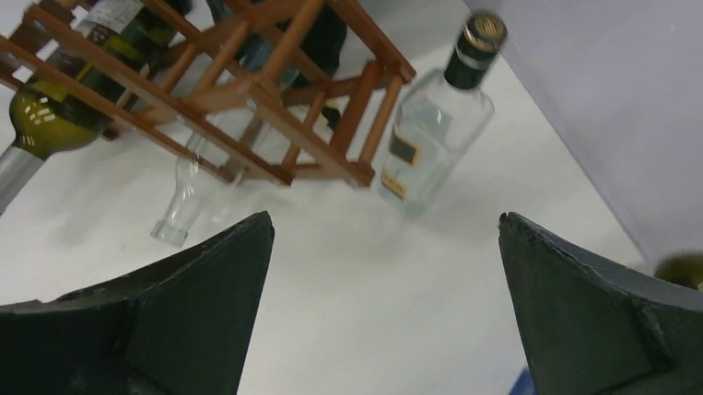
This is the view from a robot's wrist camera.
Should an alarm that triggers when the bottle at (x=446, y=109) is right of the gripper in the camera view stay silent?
No.

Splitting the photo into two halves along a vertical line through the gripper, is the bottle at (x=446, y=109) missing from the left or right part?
Left.

